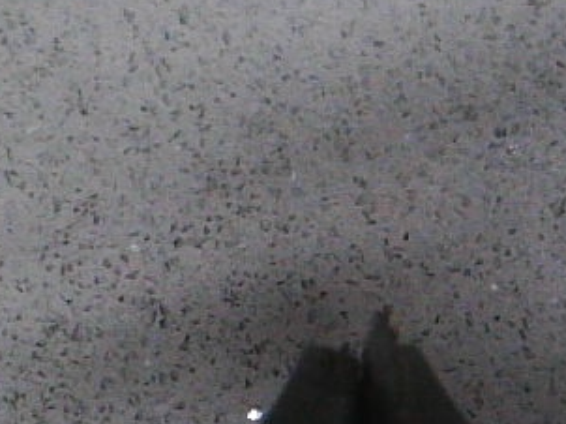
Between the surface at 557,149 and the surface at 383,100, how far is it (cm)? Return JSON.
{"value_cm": 4.9}
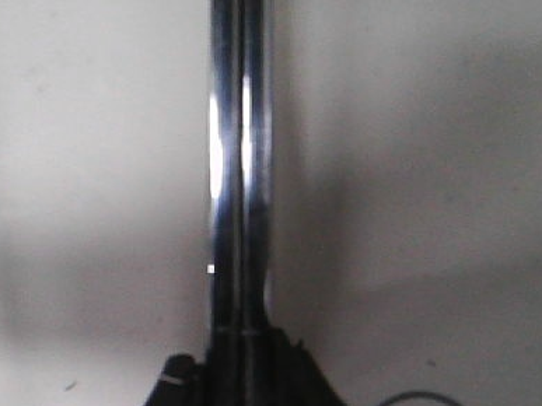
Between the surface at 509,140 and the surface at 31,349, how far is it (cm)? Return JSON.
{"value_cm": 9.5}
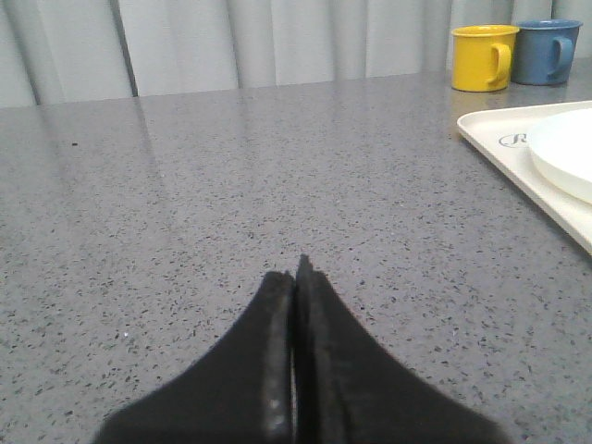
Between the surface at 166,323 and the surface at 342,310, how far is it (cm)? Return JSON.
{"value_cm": 15.1}
